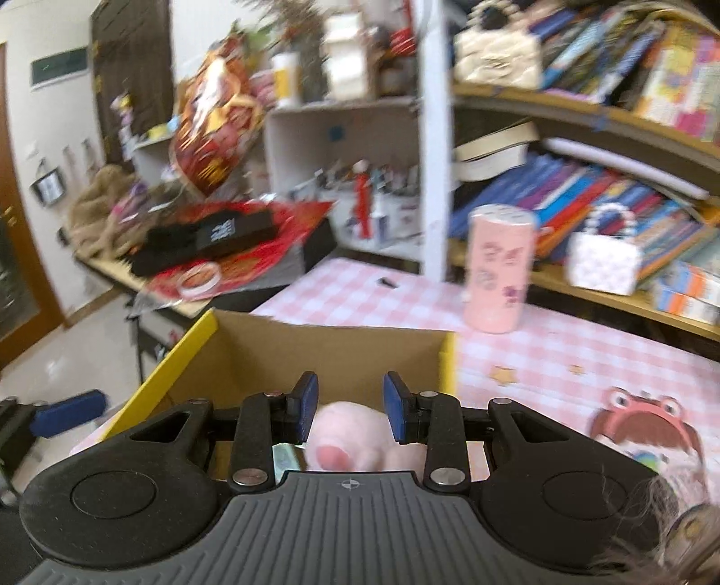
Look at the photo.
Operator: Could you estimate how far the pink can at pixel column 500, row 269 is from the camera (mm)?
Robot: about 390 millimeters
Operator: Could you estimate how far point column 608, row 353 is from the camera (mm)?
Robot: about 375 millimeters
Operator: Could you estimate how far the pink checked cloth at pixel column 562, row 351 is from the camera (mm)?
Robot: about 394 millimeters
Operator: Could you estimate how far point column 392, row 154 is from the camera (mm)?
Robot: about 792 millimeters
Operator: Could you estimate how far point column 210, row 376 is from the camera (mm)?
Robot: about 320 millimeters
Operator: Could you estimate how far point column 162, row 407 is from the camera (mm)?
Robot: about 246 millimeters
